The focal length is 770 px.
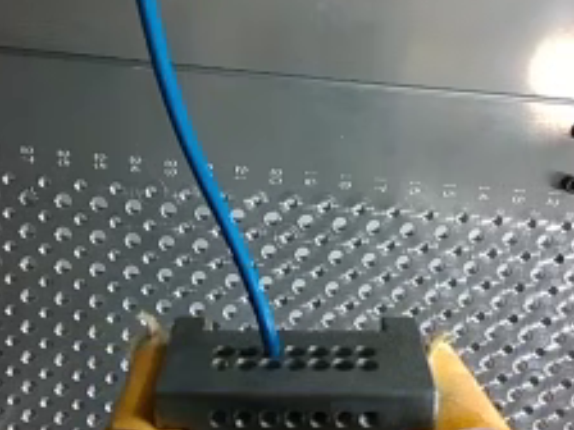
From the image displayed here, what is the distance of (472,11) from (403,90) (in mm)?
54

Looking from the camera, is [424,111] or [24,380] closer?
[424,111]

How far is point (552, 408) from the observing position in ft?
1.575

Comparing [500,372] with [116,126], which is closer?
[116,126]

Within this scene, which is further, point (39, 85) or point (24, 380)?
point (24, 380)

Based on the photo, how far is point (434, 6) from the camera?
1.373ft

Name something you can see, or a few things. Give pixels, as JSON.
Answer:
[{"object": "grey connector", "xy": [295, 385]}]

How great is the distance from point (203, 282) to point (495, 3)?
22.4cm

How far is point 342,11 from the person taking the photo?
1.373 feet

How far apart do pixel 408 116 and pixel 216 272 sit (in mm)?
142

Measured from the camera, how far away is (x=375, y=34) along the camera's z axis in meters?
0.422

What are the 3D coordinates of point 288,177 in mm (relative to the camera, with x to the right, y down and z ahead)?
(1, -21, 441)

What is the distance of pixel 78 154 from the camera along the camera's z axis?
1.432ft

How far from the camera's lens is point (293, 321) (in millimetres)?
464

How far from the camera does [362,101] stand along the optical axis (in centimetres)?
43.0

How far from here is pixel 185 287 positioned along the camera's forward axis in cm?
45.7

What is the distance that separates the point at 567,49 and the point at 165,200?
23.6cm

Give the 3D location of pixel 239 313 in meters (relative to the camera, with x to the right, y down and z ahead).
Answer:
(-0.029, 0.059, 0.461)
